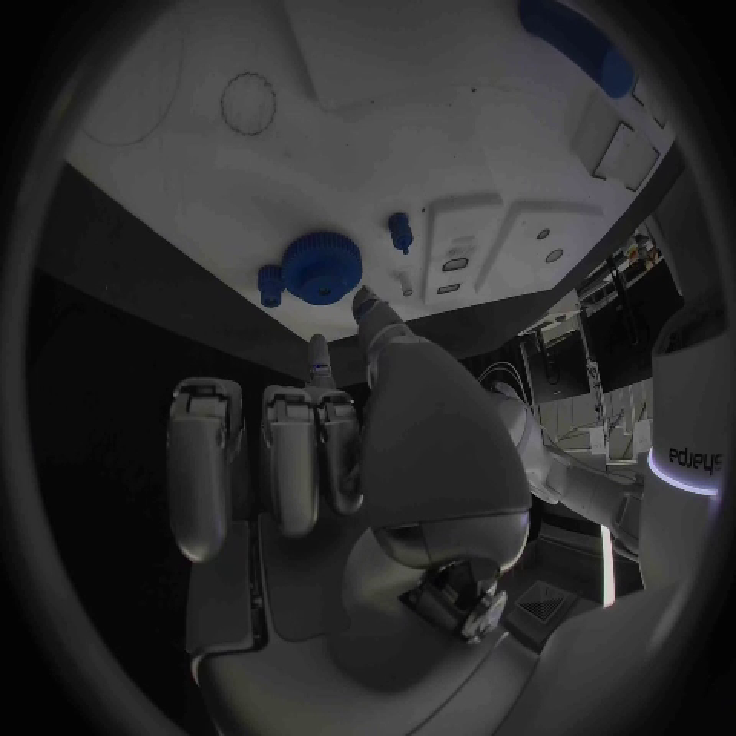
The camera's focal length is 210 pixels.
Query: Please give distance of the blue gear @ column 322, row 269 from the surface at column 497, row 170.
Result: approx 124 millimeters
Query: what depth is the blue gear @ column 322, row 269 at
Result: Approximately 131 millimeters.
Query: Distance of the surface at column 414, row 167 from the lens?
Result: Depth: 89 millimeters.
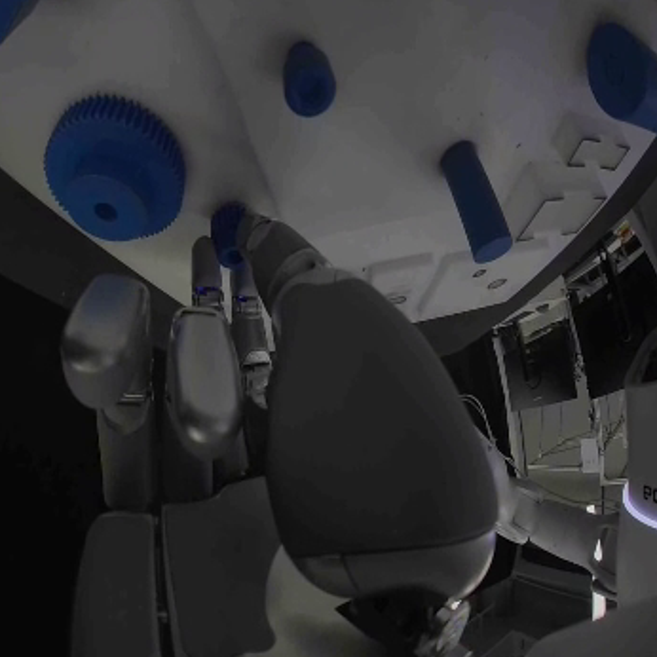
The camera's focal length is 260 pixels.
Query: Please give distance of the small blue peg @ column 230, row 228 from the blue gear @ column 114, row 158.
Result: approx 61 millimeters
Query: what depth is the surface at column 462, row 71 at
Result: Approximately 62 millimeters.
Query: Distance of the blue gear @ column 114, row 158 from the lens?
Result: Depth: 61 millimeters.
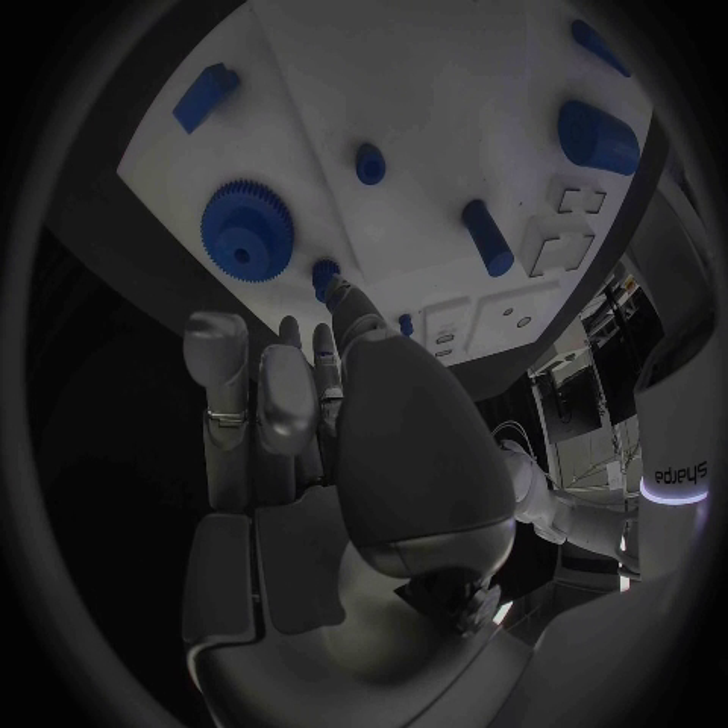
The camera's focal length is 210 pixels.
Query: Please give distance of the blue gear @ column 247, row 228 from the surface at column 460, row 251.
Result: approx 140 millimeters
Query: what depth is the blue gear @ column 247, row 228 at
Result: Approximately 95 millimeters.
Query: Distance of the surface at column 398, row 284 from the lens?
Result: Depth: 174 millimeters.
